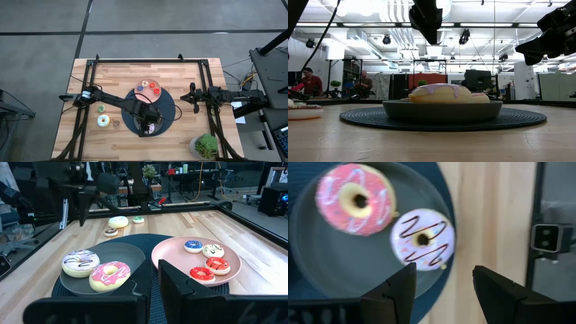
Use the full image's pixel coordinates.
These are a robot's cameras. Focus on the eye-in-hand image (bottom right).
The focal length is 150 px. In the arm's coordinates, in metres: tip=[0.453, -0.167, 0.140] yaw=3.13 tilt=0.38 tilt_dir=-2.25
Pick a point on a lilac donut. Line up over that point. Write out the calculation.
Lilac donut: pixel (422, 239)
Where the gripper would land: (427, 256)
Offset right in the image ≈ -0.005 m
Offset up in the image ≈ 0.021 m
Image right, in the arm's axes = (cos(yaw), sin(yaw)) = (cos(3.13), sin(3.13)) = (-1.000, 0.012)
Image up, in the arm's axes = (-sin(yaw), cos(yaw)) = (-0.012, -1.000)
Move = offset right * image right + offset up * image up = -0.005 * (-1.000, 0.012) + 0.021 * (-0.012, -1.000) = (0.005, -0.021) m
New position = tip + move = (0.453, -0.167) + (0.005, -0.021) = (0.458, -0.188) m
Length of the move = sqrt(0.005^2 + (-0.021)^2) = 0.022 m
Lined up to begin with (within 0.02 m)? 0.022 >= 0.02, so no
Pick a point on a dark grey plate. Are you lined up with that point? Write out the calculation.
Dark grey plate: pixel (341, 265)
Where the gripper would land: (427, 256)
Offset right in the image ≈ -0.106 m
Offset up in the image ≈ -0.012 m
Image right, in the arm's axes = (cos(yaw), sin(yaw)) = (cos(3.13), sin(3.13)) = (-1.000, 0.012)
Image up, in the arm's axes = (-sin(yaw), cos(yaw)) = (-0.012, -1.000)
Move = offset right * image right + offset up * image up = -0.106 * (-1.000, 0.012) + (-0.012) * (-0.012, -1.000) = (0.106, 0.011) m
New position = tip + move = (0.453, -0.167) + (0.106, 0.011) = (0.559, -0.156) m
Length of the move = sqrt(0.106^2 + 0.011^2) = 0.107 m
Lined up (within 0.02 m)? 0.107 >= 0.02, so no
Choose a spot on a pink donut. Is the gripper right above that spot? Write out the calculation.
Pink donut: pixel (355, 200)
Where the gripper would land: (427, 256)
Offset right in the image ≈ -0.083 m
Offset up in the image ≈ 0.066 m
Image right, in the arm's axes = (cos(yaw), sin(yaw)) = (cos(3.13), sin(3.13)) = (-1.000, 0.012)
Image up, in the arm's axes = (-sin(yaw), cos(yaw)) = (-0.012, -1.000)
Move = offset right * image right + offset up * image up = -0.083 * (-1.000, 0.012) + 0.066 * (-0.012, -1.000) = (0.082, -0.067) m
New position = tip + move = (0.453, -0.167) + (0.082, -0.067) = (0.535, -0.234) m
Length of the move = sqrt(0.082^2 + (-0.067)^2) = 0.106 m
Lined up (within 0.02 m)? 0.106 >= 0.02, so no
